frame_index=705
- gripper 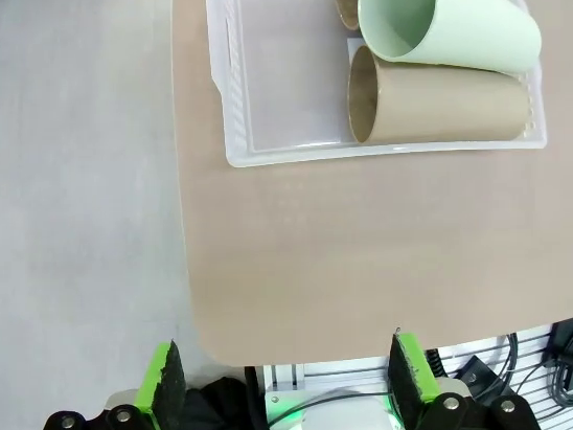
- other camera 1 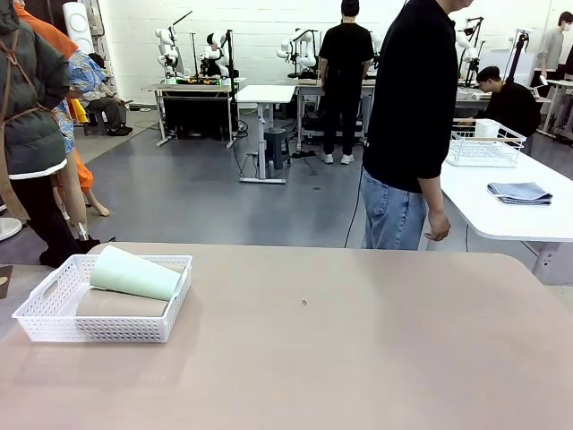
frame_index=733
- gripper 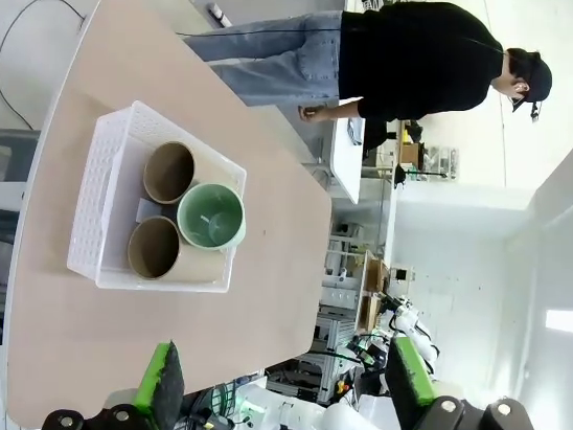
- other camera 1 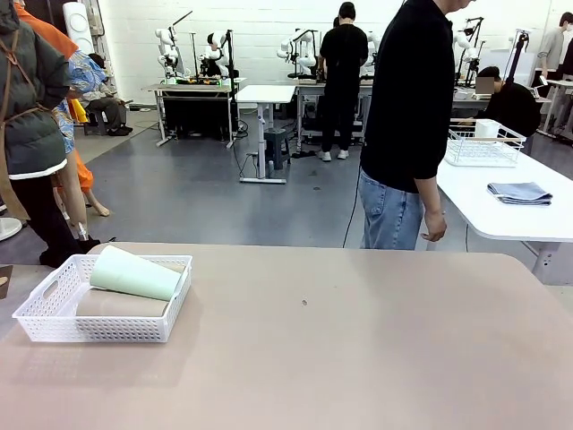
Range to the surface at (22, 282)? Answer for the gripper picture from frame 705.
1.21 m

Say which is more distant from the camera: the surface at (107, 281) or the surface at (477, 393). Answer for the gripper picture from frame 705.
the surface at (107, 281)

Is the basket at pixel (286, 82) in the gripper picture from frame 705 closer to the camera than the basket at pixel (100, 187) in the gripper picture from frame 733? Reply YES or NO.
YES

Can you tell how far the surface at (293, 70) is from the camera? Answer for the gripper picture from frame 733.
1.34 m

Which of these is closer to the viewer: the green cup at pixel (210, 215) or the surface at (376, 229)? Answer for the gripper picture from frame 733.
the green cup at pixel (210, 215)

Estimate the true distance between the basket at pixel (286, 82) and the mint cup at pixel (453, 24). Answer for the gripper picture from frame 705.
0.18 m

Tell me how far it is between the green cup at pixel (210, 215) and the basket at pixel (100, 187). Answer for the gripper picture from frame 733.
0.16 m

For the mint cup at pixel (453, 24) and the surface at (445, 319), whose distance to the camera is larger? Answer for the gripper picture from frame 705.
the surface at (445, 319)

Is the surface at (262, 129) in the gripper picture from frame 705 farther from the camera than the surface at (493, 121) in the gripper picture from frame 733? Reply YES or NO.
NO

